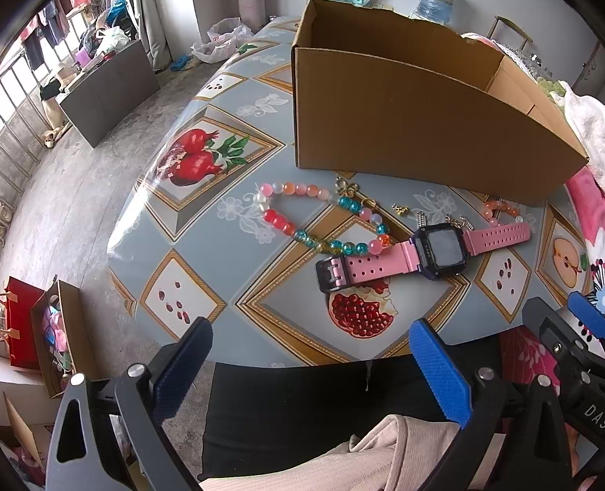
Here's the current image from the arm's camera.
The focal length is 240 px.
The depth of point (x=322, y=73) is 0.11m.
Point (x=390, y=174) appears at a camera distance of 0.20m.
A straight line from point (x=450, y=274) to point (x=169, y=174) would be 0.27m long.
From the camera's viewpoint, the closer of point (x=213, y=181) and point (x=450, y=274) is point (x=450, y=274).
